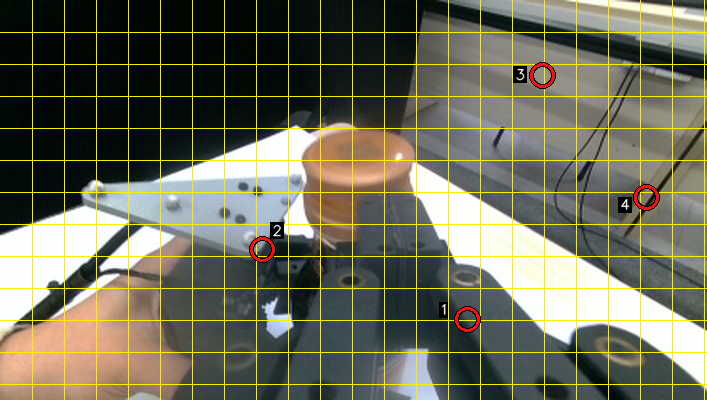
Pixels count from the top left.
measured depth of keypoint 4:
1.27 metres
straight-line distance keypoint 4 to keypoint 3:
0.56 metres
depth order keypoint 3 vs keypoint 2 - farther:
Keypoint 3
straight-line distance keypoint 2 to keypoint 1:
0.10 metres
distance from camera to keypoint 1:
0.06 metres
